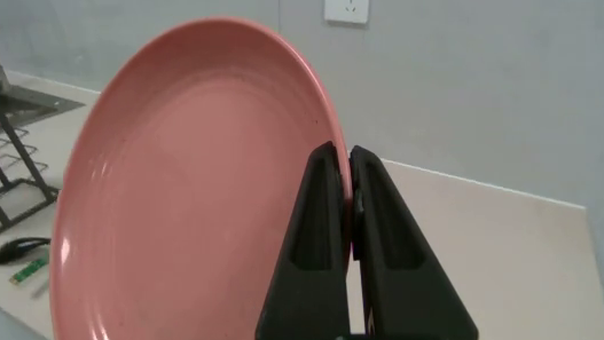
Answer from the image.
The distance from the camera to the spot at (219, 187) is 162 mm.
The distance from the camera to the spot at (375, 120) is 751 mm.
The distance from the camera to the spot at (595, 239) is 644 mm.
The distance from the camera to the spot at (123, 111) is 182 mm.
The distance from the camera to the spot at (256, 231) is 149 mm.
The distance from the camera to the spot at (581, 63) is 535 mm.
